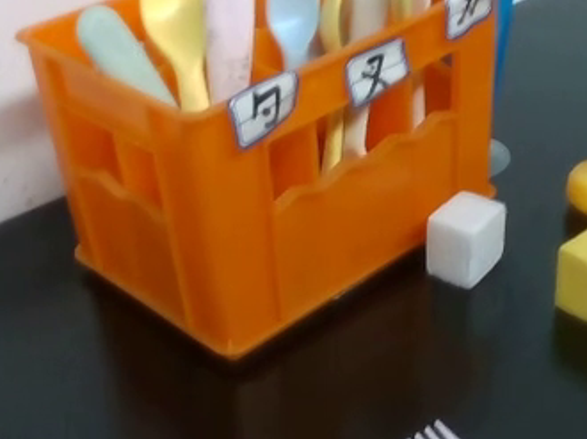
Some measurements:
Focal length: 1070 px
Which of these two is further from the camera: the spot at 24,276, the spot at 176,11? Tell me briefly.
The spot at 24,276 is further away.
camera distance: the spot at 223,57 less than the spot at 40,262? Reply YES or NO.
YES
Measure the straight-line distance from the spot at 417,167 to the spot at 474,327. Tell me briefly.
Close to 8.9 cm.
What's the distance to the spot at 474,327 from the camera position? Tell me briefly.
The spot at 474,327 sits about 51.6 cm away.
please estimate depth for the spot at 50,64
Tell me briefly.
Its depth is about 51.8 cm.
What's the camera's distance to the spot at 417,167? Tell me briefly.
I'd say 54.9 cm.
